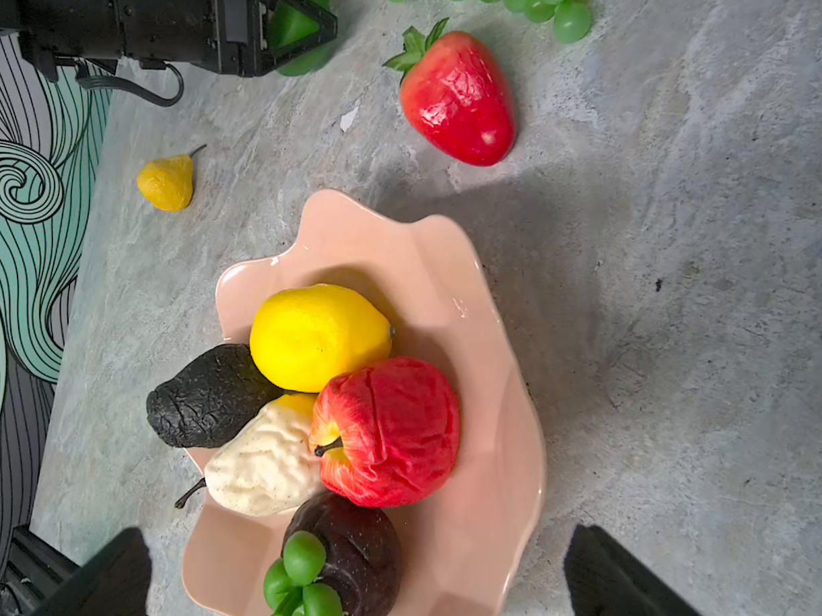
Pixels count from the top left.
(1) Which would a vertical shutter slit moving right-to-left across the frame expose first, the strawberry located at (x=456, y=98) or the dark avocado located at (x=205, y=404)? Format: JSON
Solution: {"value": "the strawberry"}
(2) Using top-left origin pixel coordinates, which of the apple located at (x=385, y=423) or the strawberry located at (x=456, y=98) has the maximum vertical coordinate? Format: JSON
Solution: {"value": "the apple"}
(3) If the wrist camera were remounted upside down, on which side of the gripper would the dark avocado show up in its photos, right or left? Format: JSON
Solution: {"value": "right"}
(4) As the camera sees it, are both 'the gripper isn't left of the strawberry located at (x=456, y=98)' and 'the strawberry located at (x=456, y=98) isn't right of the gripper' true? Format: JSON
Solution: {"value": "no"}
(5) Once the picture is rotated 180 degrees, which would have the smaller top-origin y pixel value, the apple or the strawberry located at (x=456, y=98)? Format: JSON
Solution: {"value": "the apple"}
